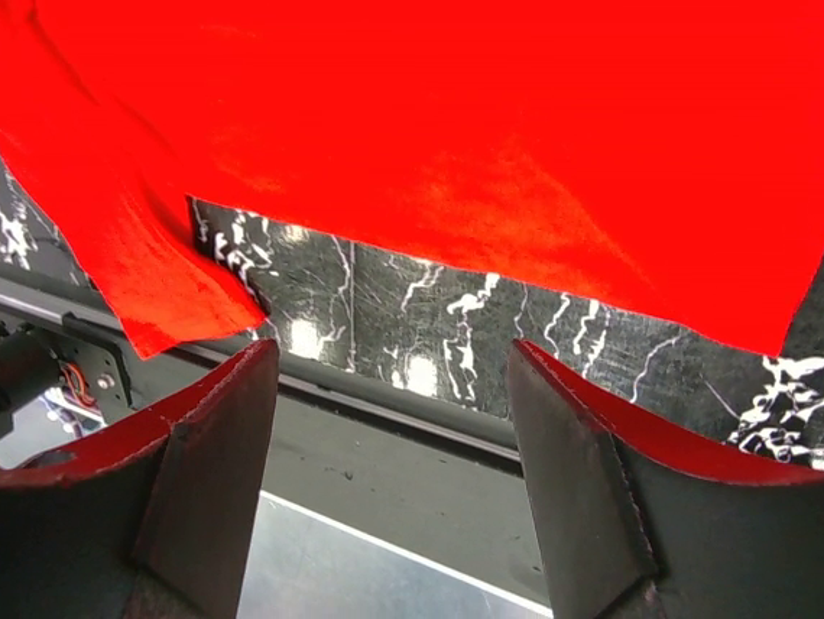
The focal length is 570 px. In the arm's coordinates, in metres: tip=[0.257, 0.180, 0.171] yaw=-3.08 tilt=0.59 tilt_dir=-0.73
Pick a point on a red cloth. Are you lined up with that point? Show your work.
Red cloth: at (599, 112)
Where the gripper would land: (530, 189)
Error right in the image: about 0.026 m
Error up in the image: about 0.038 m
Image right, in the arm's axes = (cos(yaw), sin(yaw)) = (cos(-3.08), sin(-3.08)) = (-0.998, -0.062)
Image up, in the arm's axes = (-sin(yaw), cos(yaw)) = (0.062, -0.998)
Move = error right * image right + error up * image up = 0.026 * (-0.998, -0.062) + 0.038 * (0.062, -0.998) = (-0.024, -0.040) m
Goal = tip + move = (0.257, 0.180) + (-0.024, -0.040) = (0.233, 0.140) m
Length of the move = sqrt((-0.024)^2 + (-0.040)^2) = 0.047 m
Lined up (within 0.02 m)? 0.047 >= 0.02, so no
